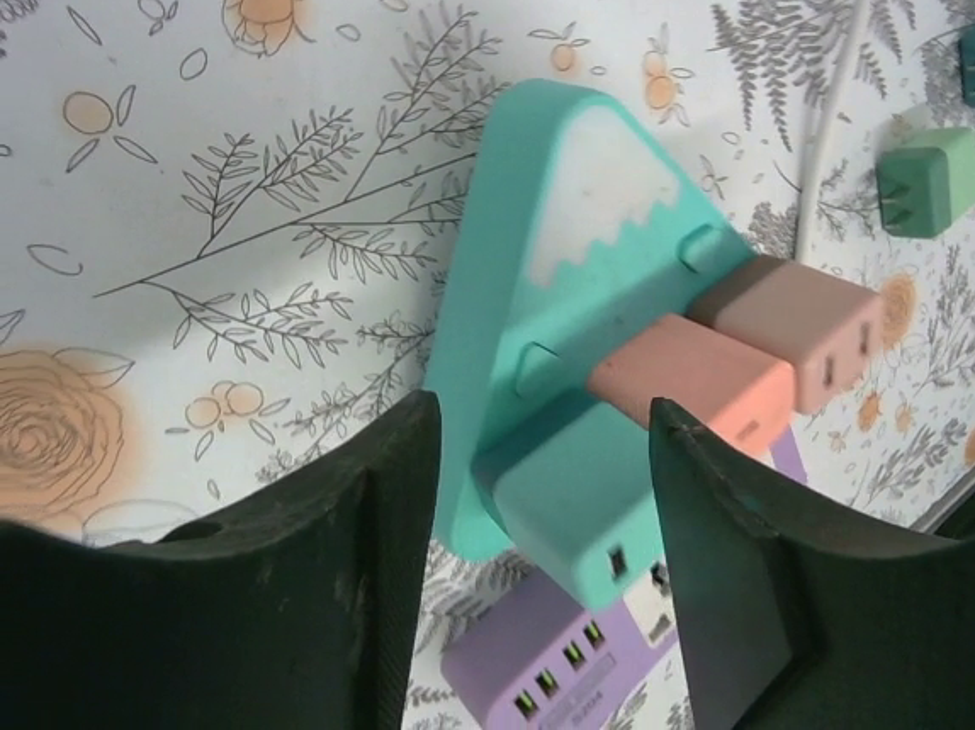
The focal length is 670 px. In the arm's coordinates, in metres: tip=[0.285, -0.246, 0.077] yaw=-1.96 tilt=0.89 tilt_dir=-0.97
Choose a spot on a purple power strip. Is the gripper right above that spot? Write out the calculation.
Purple power strip: at (496, 662)
Where the gripper would land: (486, 384)
Offset right in the picture ~ 0.016 m
Offset up in the picture ~ -0.103 m
Picture right, in the arm's axes = (cos(yaw), sin(yaw)) = (cos(-1.96), sin(-1.96)) = (-0.379, -0.925)
Picture up, in the arm's axes = (-sin(yaw), cos(yaw)) = (0.925, -0.379)
Move = offset right * picture right + offset up * picture up = 0.016 * (-0.379, -0.925) + (-0.103) * (0.925, -0.379) = (-0.101, 0.024) m
Target = tip + move = (0.285, -0.246) + (-0.101, 0.024) = (0.184, -0.222) m
Length of the move = sqrt((-0.101)**2 + 0.024**2) = 0.104 m
Lined up (within 0.02 m)? 0.104 >= 0.02, so no
